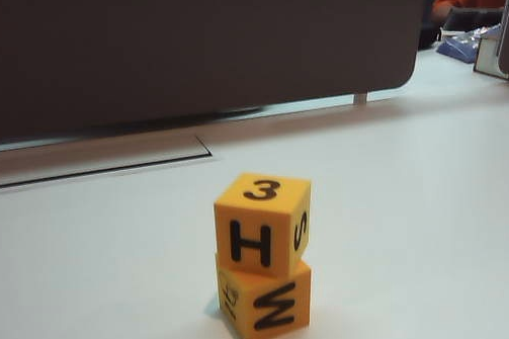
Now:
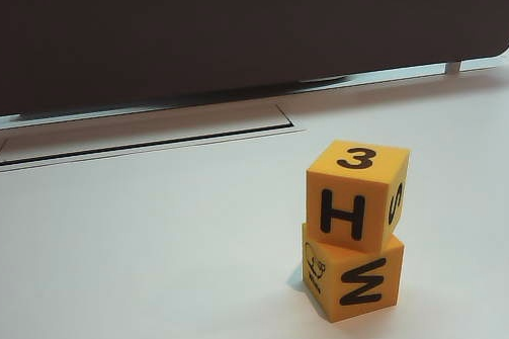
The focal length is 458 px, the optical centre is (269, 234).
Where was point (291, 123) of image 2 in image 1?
[210, 153]
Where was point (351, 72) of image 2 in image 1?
[266, 103]
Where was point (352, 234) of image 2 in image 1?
[261, 261]
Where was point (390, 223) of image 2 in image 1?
[296, 249]
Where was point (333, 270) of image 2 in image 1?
[245, 297]
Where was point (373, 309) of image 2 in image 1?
[287, 331]
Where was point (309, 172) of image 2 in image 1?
[217, 205]
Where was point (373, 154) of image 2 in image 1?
[278, 186]
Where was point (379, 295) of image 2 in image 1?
[292, 318]
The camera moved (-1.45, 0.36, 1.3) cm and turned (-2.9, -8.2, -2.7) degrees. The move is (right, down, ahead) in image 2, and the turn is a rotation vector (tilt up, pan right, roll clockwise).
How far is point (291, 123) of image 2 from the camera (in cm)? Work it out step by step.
In image 1: (210, 153)
Lens distortion: small
With the camera's turn undone = (210, 153) rotated by (2.9, 8.2, 2.7) degrees = (280, 128)
Disparity in x = 280 - 291 = -11 px
Pixels from centre = 280 - 269 = 11 px
Depth = (focal length · move right - pixels from centre · move ahead) / disparity = (458 · (-1.45) - 11 · 1.3) / (-11) = (-664.1 - 14.3) / (-11) = -678.4 / (-11) = 61.7 cm
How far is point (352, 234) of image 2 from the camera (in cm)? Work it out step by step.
In image 1: (261, 261)
Lens distortion: small
With the camera's turn undone = (261, 261) rotated by (2.9, 8.2, 2.7) degrees = (326, 239)
Disparity in x = 326 - 352 = -26 px
Pixels from centre = 326 - 269 = 57 px
Depth = (focal length · move right - pixels from centre · move ahead) / disparity = (458 · (-1.45) - 57 · 1.3) / (-26) = (-664.1 - 74.1) / (-26) = -738.2 / (-26) = 28.4 cm
